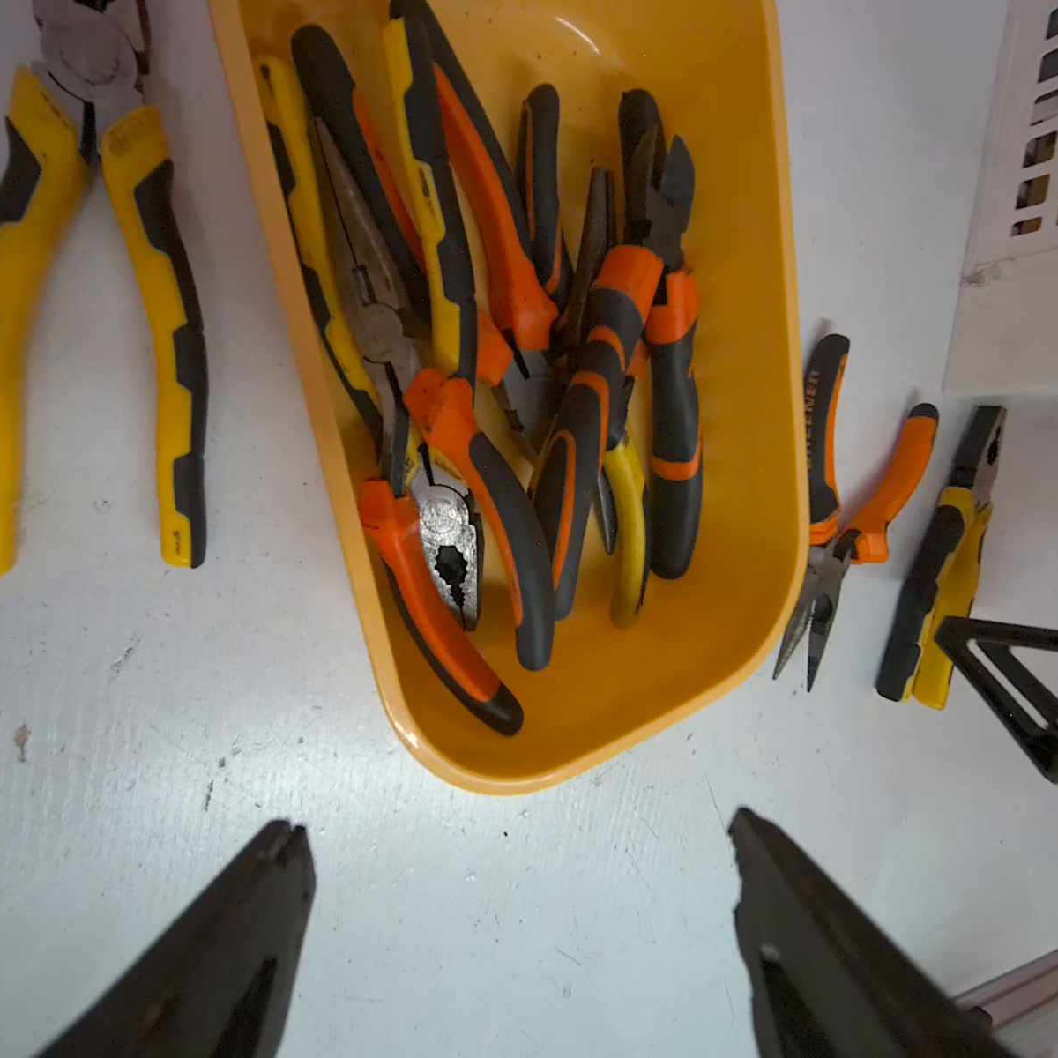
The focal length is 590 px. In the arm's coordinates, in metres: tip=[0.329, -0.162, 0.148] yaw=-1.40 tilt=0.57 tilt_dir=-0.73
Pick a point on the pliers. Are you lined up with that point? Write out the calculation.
Pliers: pixel (80, 119)
Spot straight below the gripper: (398, 691)
Gap right in the image ≈ -0.066 m
Gap up in the image ≈ 0.139 m
Image right, in the arm's axes = (cos(yaw), sin(yaw)) = (cos(-1.40), sin(-1.40)) = (0.170, -0.985)
Image up, in the arm's axes = (-sin(yaw), cos(yaw)) = (0.985, 0.170)
Move = gap right * image right + gap up * image up = -0.066 * (0.170, -0.985) + 0.139 * (0.985, 0.170) = (0.126, 0.089) m
New position = tip + move = (0.329, -0.162) + (0.126, 0.089) = (0.455, -0.073) m
Length of the move = sqrt(0.126^2 + 0.089^2) = 0.154 m
Lined up (within 0.02 m)? 0.154 >= 0.02, so no
